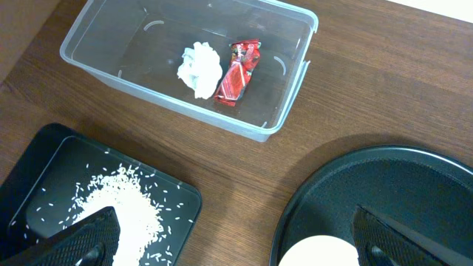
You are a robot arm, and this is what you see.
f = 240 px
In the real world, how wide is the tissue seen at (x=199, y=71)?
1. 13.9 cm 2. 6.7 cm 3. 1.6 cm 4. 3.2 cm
2
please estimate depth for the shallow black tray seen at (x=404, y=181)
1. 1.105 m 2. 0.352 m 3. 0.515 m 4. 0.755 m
2
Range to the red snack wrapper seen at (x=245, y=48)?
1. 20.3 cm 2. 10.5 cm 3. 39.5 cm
3
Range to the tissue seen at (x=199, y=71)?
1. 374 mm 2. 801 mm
1
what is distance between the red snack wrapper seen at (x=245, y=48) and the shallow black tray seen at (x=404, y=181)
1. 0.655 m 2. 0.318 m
2
